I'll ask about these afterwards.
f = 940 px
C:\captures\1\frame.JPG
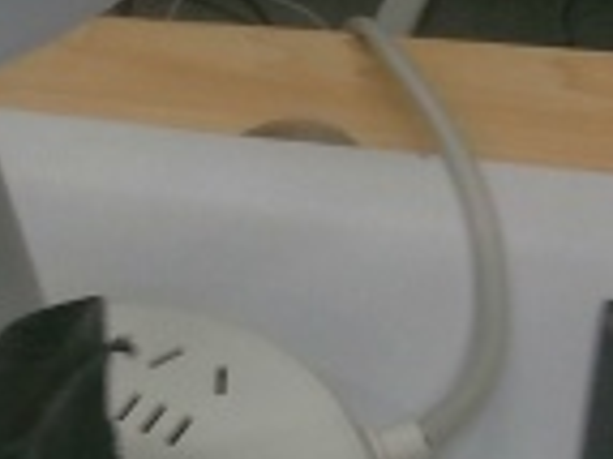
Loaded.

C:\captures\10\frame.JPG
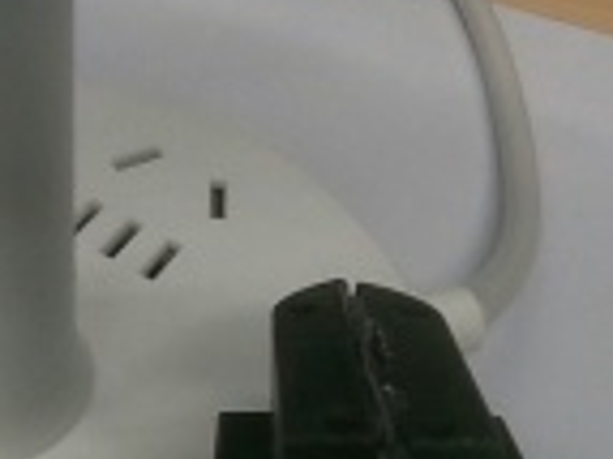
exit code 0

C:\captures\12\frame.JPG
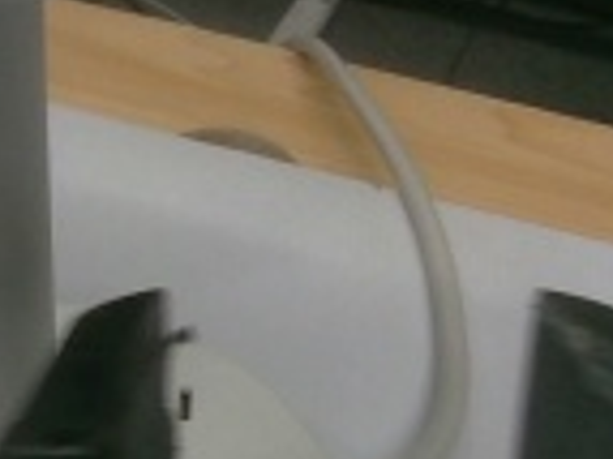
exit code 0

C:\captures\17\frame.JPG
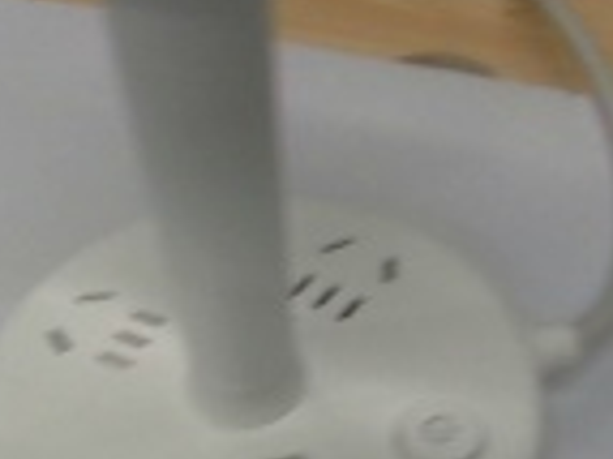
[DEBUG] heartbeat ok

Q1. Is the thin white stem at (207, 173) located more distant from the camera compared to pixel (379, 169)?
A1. No

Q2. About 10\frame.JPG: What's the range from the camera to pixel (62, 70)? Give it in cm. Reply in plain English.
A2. Around 7.6 centimetres.

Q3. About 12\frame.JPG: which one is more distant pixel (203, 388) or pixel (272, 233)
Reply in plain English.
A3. The more distant is pixel (272, 233).

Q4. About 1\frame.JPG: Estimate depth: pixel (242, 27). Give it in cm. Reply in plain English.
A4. Depth: 39.6 centimetres.

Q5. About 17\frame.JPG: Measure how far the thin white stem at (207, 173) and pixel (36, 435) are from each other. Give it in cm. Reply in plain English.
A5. My estimate is 7.3 centimetres.

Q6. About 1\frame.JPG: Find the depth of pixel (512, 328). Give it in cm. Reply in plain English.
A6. 23.6 centimetres, roughly.

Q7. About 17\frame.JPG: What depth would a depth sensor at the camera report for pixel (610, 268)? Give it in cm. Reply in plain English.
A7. It's roughly 24.8 centimetres from the lens.

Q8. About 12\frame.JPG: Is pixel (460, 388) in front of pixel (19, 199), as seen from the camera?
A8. No

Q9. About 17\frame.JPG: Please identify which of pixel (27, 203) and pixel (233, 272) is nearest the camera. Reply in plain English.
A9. Pixel (233, 272), by the look of it.

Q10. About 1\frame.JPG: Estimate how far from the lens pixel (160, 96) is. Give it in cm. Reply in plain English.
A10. It's 36.4 centimetres away.

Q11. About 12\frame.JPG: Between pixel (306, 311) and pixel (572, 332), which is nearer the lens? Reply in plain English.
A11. The closer one is pixel (572, 332).

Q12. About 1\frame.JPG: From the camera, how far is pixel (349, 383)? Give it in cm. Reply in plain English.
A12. I'd estimate 22.7 centimetres.

